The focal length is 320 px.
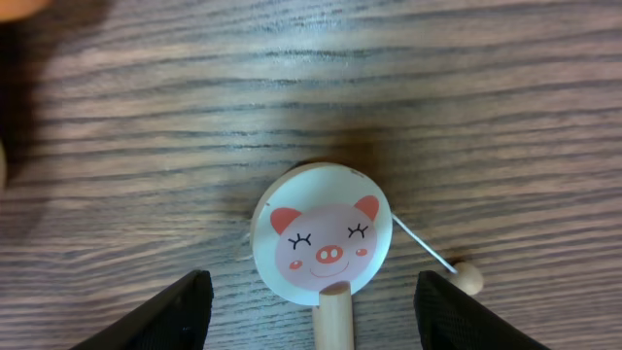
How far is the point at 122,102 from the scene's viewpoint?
11.2 centimetres

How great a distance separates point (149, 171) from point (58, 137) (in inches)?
1.38

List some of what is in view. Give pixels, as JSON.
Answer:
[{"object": "pig-face drum toy", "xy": [323, 238]}]

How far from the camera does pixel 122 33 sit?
10.7 centimetres

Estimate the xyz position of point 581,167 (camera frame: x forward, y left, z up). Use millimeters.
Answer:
(115, -101, 2)

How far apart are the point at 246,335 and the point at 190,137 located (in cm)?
8.5

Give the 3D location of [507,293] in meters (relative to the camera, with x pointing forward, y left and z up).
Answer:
(0.126, -0.081, -0.048)

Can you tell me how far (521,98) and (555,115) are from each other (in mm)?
14

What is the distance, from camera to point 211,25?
4.19 inches

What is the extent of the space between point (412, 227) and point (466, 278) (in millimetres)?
29

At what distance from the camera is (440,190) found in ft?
0.385

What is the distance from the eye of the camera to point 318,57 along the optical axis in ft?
0.355

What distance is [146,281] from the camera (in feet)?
0.418

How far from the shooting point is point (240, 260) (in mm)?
125

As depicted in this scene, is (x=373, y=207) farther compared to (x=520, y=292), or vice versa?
(x=520, y=292)

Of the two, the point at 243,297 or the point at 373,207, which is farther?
the point at 243,297

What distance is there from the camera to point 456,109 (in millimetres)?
111
